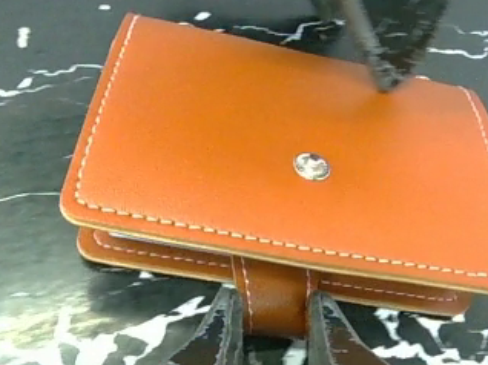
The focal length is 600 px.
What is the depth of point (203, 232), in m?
0.128
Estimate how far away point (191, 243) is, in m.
0.127
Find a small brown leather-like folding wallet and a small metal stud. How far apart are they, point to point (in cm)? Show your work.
Small brown leather-like folding wallet: pixel (252, 164), depth: about 14.0 cm
Small metal stud: pixel (313, 167), depth: about 14.4 cm
Offset in the image plane: about 1.4 cm
Depth offset = 14.4 - 14.0 = 0.4 cm
Straight-line distance = sqrt(offset in the image plane^2 + depth offset^2) = sqrt(1.4^2 + 0.4^2) = 1.5 cm
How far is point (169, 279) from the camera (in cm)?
15.4
